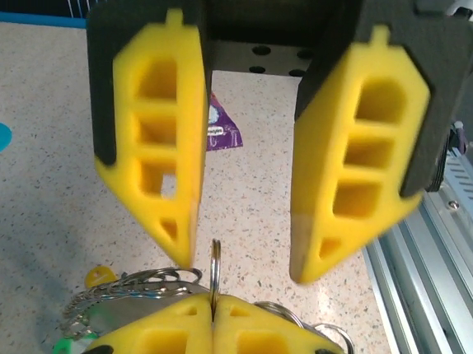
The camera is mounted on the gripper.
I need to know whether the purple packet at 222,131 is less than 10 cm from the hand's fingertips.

no

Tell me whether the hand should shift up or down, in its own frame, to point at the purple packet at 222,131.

down

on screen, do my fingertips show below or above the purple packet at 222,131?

below

